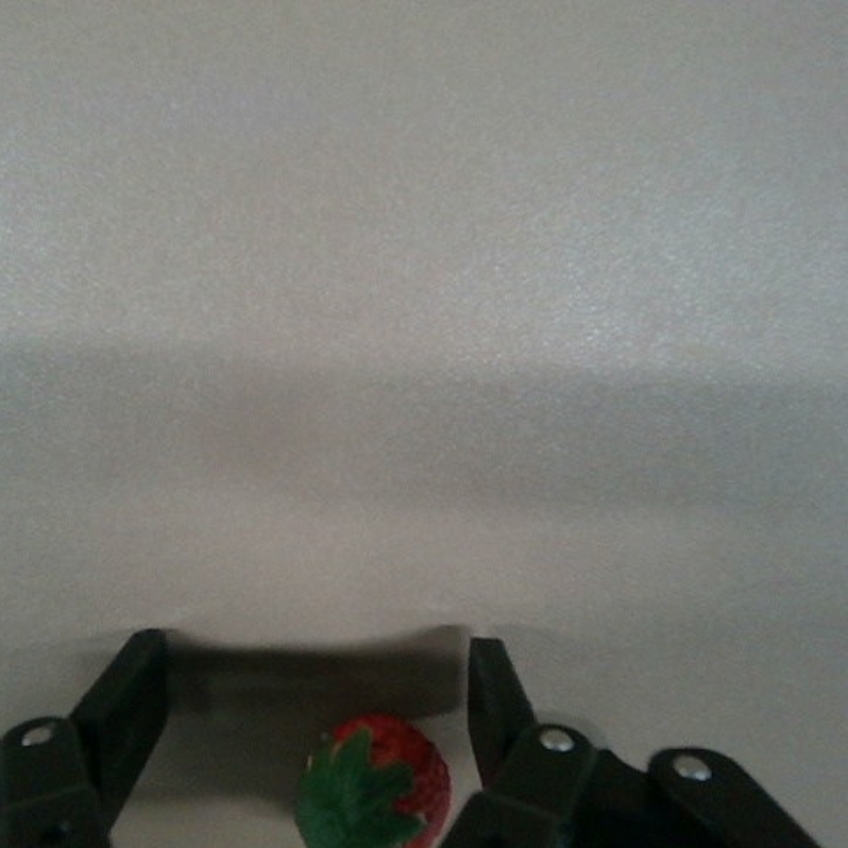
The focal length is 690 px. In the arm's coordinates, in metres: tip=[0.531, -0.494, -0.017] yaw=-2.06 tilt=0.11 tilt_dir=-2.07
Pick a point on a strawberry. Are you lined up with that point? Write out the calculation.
Strawberry: pixel (375, 788)
Going straight down, the gripper lands at: (319, 690)
Offset right in the picture ≈ 0.010 m
Offset up in the picture ≈ -0.005 m
Picture right, in the arm's axes = (cos(yaw), sin(yaw)) = (cos(-2.06), sin(-2.06)) = (-0.470, -0.883)
Picture up, in the arm's axes = (-sin(yaw), cos(yaw)) = (0.883, -0.470)
Move = offset right * picture right + offset up * picture up = 0.010 * (-0.470, -0.883) + (-0.005) * (0.883, -0.470) = (-0.009, -0.006) m
New position = tip + move = (0.531, -0.494) + (-0.009, -0.006) = (0.522, -0.500) m
Distance to move = sqrt((-0.009)^2 + (-0.006)^2) = 0.011 m
Lined up (within 0.02 m)? 0.011 < 0.02, so yes
